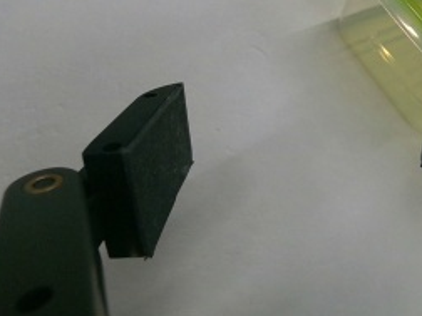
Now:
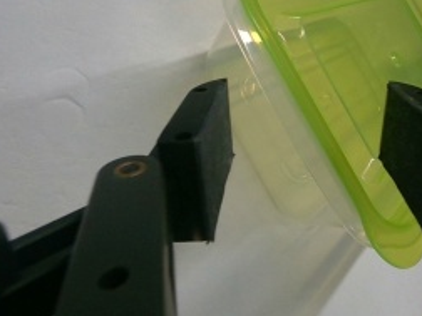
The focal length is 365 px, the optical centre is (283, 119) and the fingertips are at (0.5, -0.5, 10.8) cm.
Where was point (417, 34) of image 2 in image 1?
out of view
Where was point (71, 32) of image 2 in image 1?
[250, 11]
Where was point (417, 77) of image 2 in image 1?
out of view
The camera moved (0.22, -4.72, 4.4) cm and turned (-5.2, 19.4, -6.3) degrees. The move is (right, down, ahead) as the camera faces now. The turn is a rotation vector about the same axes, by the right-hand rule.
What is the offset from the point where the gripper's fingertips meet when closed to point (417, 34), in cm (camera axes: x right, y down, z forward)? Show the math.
Same point in image 1: out of view, so can't triangulate
Depth ~ 19.3 cm
Right of the camera = (x - centre x) * depth / focal length = (417 - 283) * 19.3 / 365 = 7.1 cm
Down from the camera = (y - centre y) * depth / focal length = (34 - 119) * 19.3 / 365 = -4.5 cm
From the fingertips = (right, down, depth) - fingertips = (7.1, -4.5, 19.3) - (0.5, -0.5, 10.8) = (6.6, -4.0, 8.5) cm
Between the fingers? no
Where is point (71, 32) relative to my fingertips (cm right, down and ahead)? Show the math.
Same point in image 1: (250, 11)
Lens distortion: small
With the camera's turn undone = (250, 11) rotated by (5.2, -19.4, 6.3) degrees = (129, -49)
Disparity in y = -49 - 32 = -81 px
Pixels from centre = -49 - 119 = -168 px
Depth = (focal length * move down - pixels from centre * move ahead) / disparity = (365 * (-4.72) - (-168) * 4.4) / (-81) = (-1722.8 - (-739.2)) / (-81) = -983.6 / (-81) = 12.1 cm
Right of the camera = (x - centre x) * depth / focal length = (71 - 283) * 12.1 / 365 = -7.0 cm
Down from the camera = (y - centre y) * depth / focal length = (32 - 119) * 12.1 / 365 = -2.9 cm
From the fingertips = (right, down, depth) - fingertips = (-7.0, -2.9, 12.1) - (0.5, -0.5, 10.8) = (-7.5, -2.4, 1.3) cm
Between the fingers? no
